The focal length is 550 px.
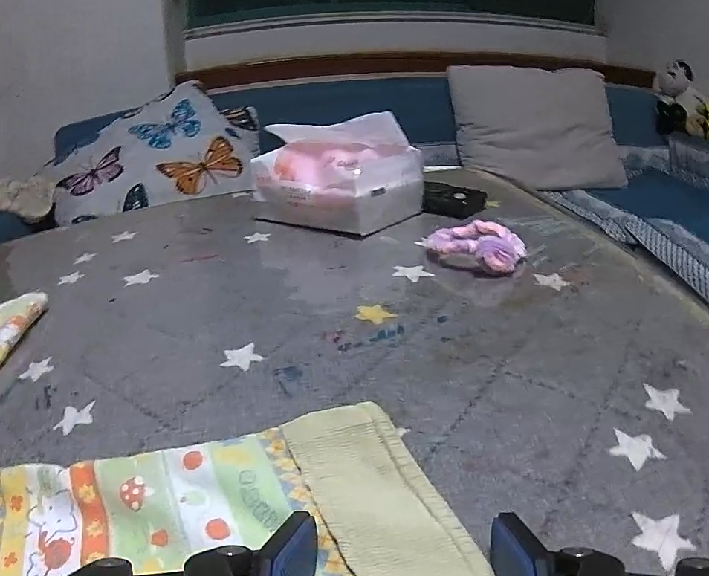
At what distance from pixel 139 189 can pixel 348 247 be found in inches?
48.26

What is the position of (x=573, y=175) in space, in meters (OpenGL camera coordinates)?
(0.721, 0.402, -1.741)

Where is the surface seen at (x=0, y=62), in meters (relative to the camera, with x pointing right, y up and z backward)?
(-1.311, 0.902, -1.623)

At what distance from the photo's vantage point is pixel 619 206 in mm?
1558

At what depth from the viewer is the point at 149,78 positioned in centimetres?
179.7

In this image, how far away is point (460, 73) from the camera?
178.0 cm

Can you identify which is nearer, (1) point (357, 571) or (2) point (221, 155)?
(1) point (357, 571)

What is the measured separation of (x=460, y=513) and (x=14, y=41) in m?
2.193

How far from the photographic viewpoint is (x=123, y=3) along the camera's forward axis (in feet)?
5.451

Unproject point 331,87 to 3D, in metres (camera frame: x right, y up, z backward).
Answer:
(-0.086, 0.684, -1.788)

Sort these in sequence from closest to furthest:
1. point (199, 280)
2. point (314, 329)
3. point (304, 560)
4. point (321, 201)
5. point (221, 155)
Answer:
point (304, 560) < point (314, 329) < point (199, 280) < point (321, 201) < point (221, 155)

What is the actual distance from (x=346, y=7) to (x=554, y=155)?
1301mm

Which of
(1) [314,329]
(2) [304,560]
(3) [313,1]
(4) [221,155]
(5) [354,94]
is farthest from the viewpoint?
(3) [313,1]

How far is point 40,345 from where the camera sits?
0.303 meters

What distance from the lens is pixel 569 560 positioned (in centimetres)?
9.0

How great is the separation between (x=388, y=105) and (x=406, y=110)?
63 mm

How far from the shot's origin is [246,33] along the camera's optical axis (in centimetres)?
218.8

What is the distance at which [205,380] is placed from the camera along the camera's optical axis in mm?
252

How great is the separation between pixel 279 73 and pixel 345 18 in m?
0.467

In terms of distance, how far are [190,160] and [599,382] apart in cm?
145.5

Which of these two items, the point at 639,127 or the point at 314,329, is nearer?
the point at 314,329

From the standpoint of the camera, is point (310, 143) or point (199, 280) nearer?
point (199, 280)

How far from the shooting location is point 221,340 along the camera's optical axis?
285mm
